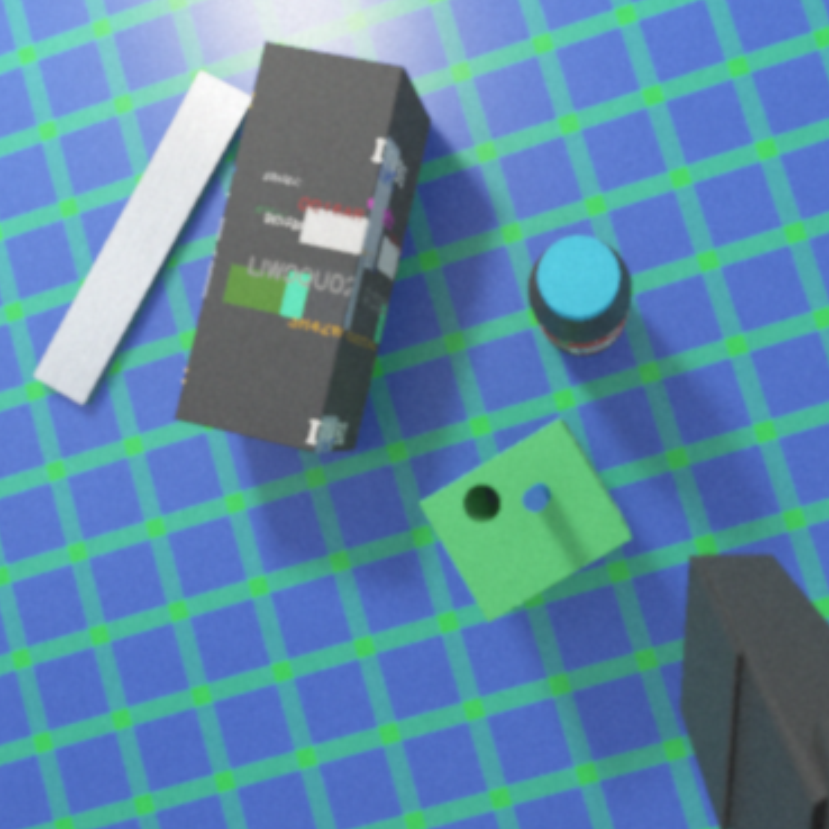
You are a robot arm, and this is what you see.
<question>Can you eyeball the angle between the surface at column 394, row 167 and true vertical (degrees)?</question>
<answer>0°</answer>
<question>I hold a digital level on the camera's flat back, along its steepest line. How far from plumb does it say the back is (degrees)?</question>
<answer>79°</answer>
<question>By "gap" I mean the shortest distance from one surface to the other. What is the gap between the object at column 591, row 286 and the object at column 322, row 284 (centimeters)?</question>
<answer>7.2 cm</answer>
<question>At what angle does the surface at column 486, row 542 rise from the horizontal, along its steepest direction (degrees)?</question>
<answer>0°</answer>
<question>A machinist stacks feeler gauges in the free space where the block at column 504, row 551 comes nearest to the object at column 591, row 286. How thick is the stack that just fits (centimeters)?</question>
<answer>3.2 cm</answer>
